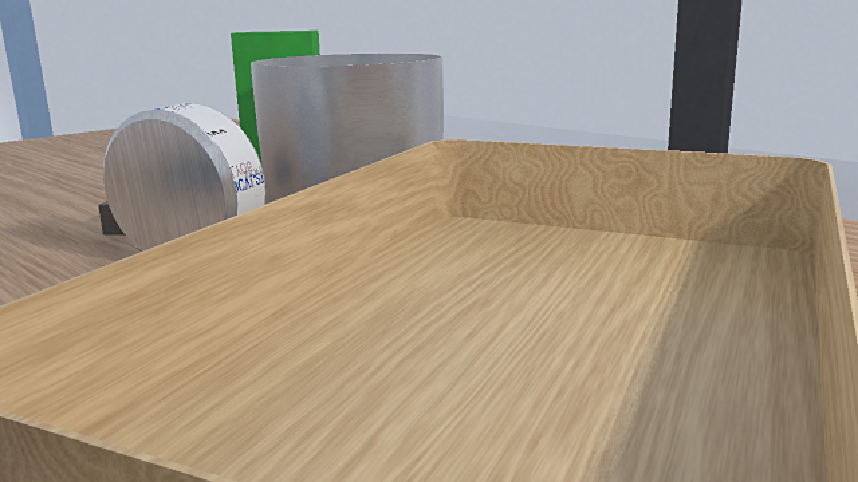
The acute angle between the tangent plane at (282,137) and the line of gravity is 2°.
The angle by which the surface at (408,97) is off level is 90°.
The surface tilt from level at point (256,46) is 90°.
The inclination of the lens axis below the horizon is 17°.
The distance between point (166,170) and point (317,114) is 106 millimeters.
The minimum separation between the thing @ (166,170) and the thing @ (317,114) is 64 millimeters.
